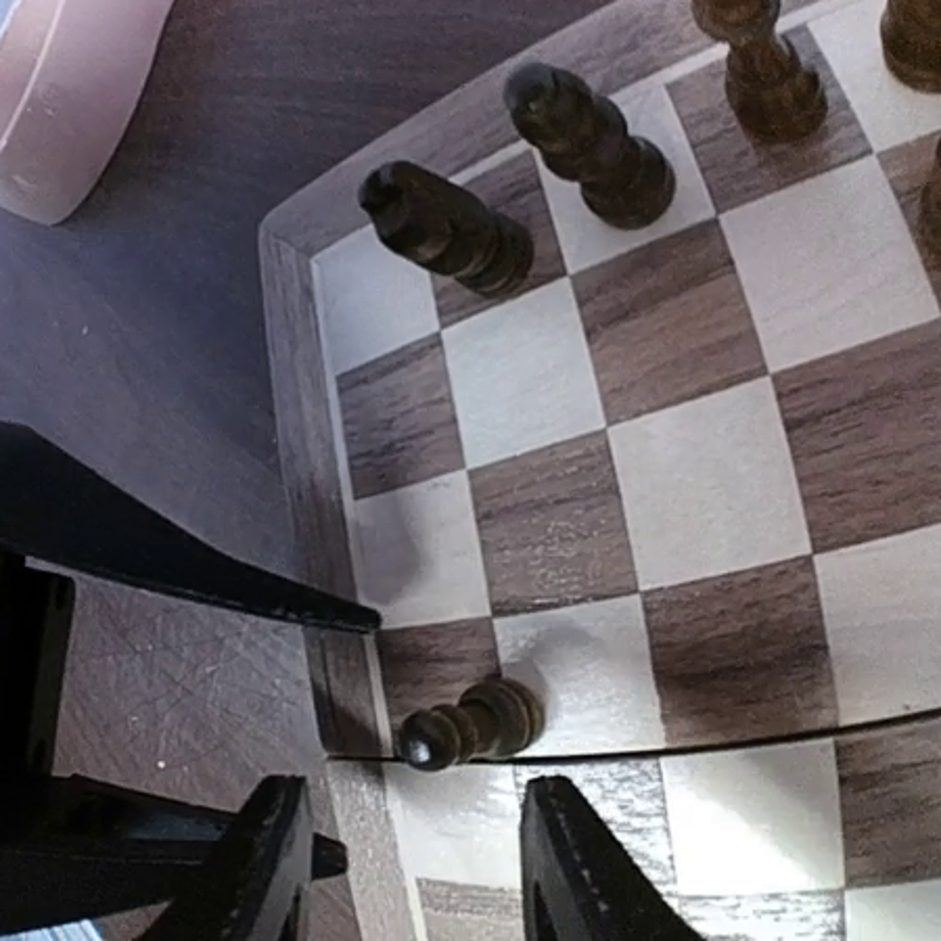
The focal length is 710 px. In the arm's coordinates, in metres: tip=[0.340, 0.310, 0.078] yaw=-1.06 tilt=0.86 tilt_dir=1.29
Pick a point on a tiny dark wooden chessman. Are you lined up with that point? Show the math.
Tiny dark wooden chessman: at (492, 722)
Going straight down, the gripper lands at: (544, 750)
Gap right in the image ≈ -0.005 m
Gap up in the image ≈ 0.007 m
Image right, in the arm's axes = (cos(yaw), sin(yaw)) = (cos(-1.06), sin(-1.06)) = (0.489, -0.872)
Image up, in the arm's axes = (-sin(yaw), cos(yaw)) = (0.872, 0.489)
Move = gap right * image right + gap up * image up = -0.005 * (0.489, -0.872) + 0.007 * (0.872, 0.489) = (0.004, 0.008) m
New position = tip + move = (0.340, 0.310) + (0.004, 0.008) = (0.344, 0.318) m
Length of the move = sqrt(0.004^2 + 0.008^2) = 0.009 m
Lined up (within 0.02 m)? 0.009 < 0.02, so yes
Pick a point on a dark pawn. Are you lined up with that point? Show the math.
Dark pawn: at (576, 126)
Going straight down, the gripper lands at: (544, 750)
Gap right in the image ≈ 0.029 m
Gap up in the image ≈ 0.096 m
Image right, in the arm's axes = (cos(yaw), sin(yaw)) = (cos(-1.06), sin(-1.06)) = (0.489, -0.872)
Image up, in the arm's axes = (-sin(yaw), cos(yaw)) = (0.872, 0.489)
Move = gap right * image right + gap up * image up = 0.029 * (0.489, -0.872) + 0.096 * (0.872, 0.489) = (0.098, 0.022) m
New position = tip + move = (0.340, 0.310) + (0.098, 0.022) = (0.438, 0.332) m
Length of the move = sqrt(0.098^2 + 0.022^2) = 0.100 m
Lined up (within 0.02 m)? 0.100 >= 0.02, so no
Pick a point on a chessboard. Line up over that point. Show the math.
Chessboard: at (720, 486)
Going straight down, the gripper lands at: (544, 750)
Gap right in the image ≈ 0.033 m
Gap up in the image ≈ 0.047 m
Image right, in the arm's axes = (cos(yaw), sin(yaw)) = (cos(-1.06), sin(-1.06)) = (0.489, -0.872)
Image up, in the arm's axes = (-sin(yaw), cos(yaw)) = (0.872, 0.489)
Move = gap right * image right + gap up * image up = 0.033 * (0.489, -0.872) + 0.047 * (0.872, 0.489) = (0.057, -0.006) m
New position = tip + move = (0.340, 0.310) + (0.057, -0.006) = (0.397, 0.304) m
Length of the move = sqrt(0.057^2 + (-0.006)^2) = 0.057 m
Already lined up (within 0.02 m)? 0.057 >= 0.02, so no
